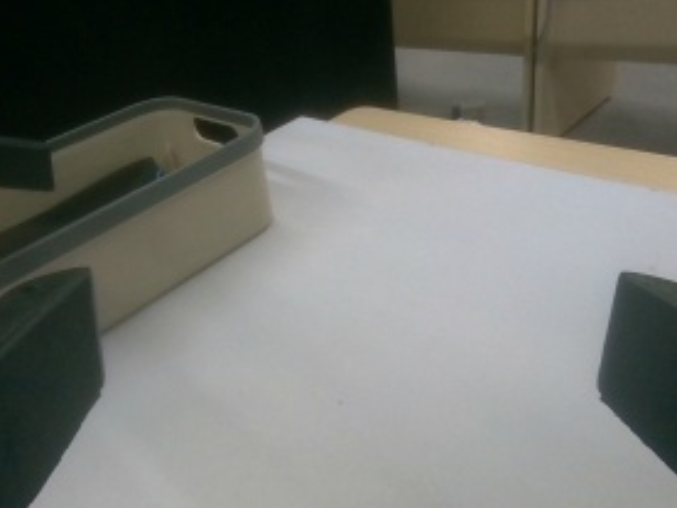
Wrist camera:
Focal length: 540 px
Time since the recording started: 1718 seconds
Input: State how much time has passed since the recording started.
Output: 1718 seconds have passed since the recording started.
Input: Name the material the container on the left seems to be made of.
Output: Plastic
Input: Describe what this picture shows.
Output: A cream bin with a grey rim and a dark item inside sits on a white-covered table, seen between two dark gripper fingers.
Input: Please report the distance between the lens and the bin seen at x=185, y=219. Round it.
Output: I'd say 15 inches.
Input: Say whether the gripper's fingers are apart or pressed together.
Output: The gripper's fingers are apart.
